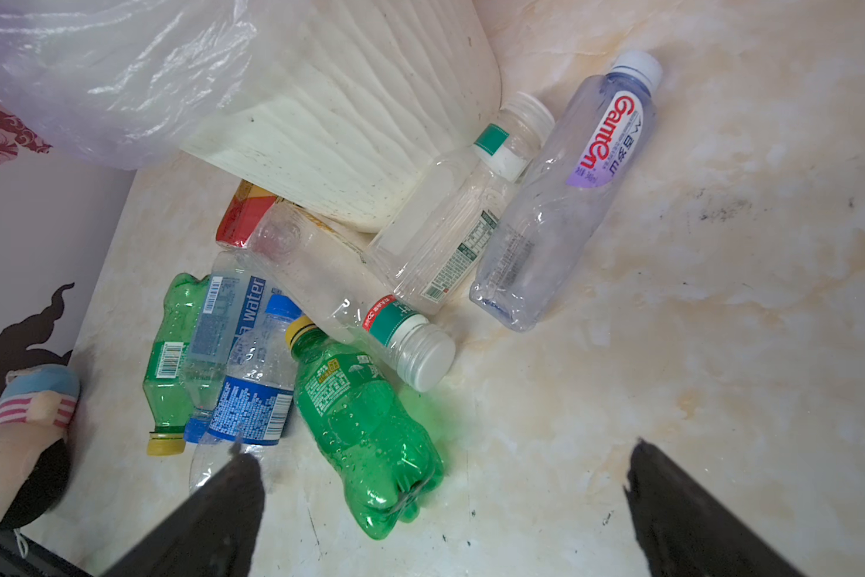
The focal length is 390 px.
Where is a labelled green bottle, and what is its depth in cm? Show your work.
Position in the image: (380, 450)
Edges: (316, 441), (397, 399)
Apparent size = sqrt((397 - 316)^2 + (441 - 399)^2) = 91 px
Real size: about 5.8 cm
Depth = focal length * real size / apparent size = 390 * 5.8 / 91 = 24.9 cm
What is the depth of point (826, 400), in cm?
19.3
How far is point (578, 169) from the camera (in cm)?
23.7
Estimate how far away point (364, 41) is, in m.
0.214
